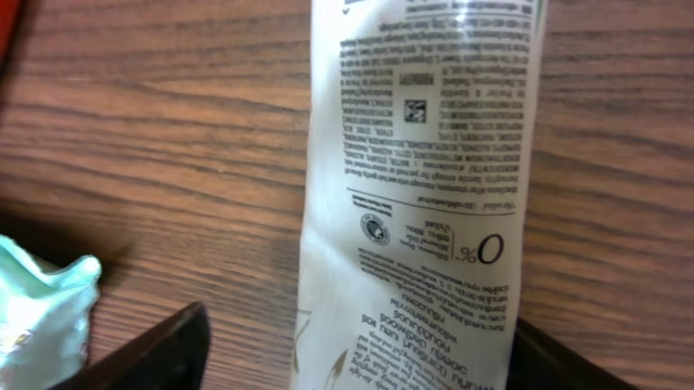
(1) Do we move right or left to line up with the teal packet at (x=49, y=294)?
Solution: Should be left.
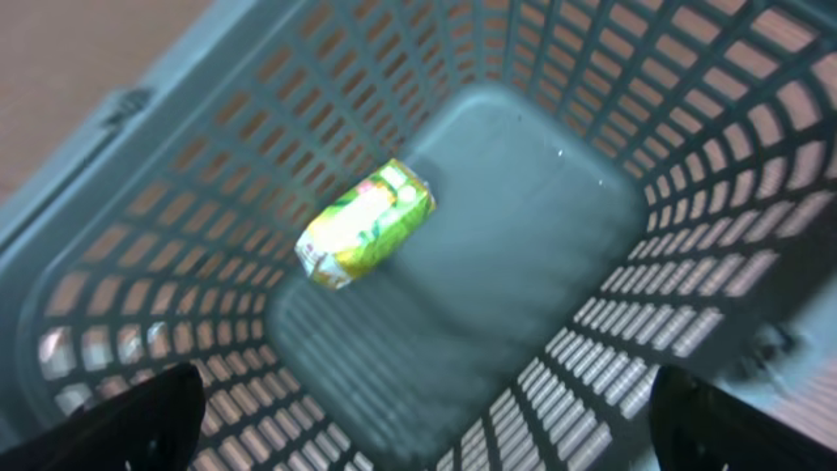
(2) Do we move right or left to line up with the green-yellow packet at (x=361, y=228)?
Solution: Should be left.
